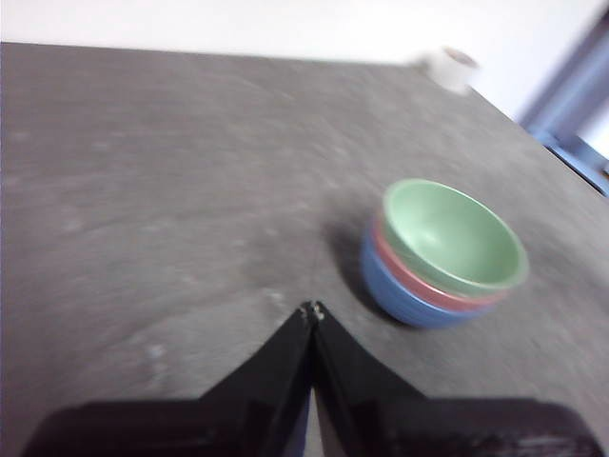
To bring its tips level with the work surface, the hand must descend 24.5 cm.
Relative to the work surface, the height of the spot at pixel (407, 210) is 7.9 cm.
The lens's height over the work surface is 35.1 cm.
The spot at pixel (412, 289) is 8.1 cm above the work surface.
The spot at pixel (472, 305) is 9.0 cm above the work surface.
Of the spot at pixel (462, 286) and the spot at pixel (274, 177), the spot at pixel (274, 177) is lower.
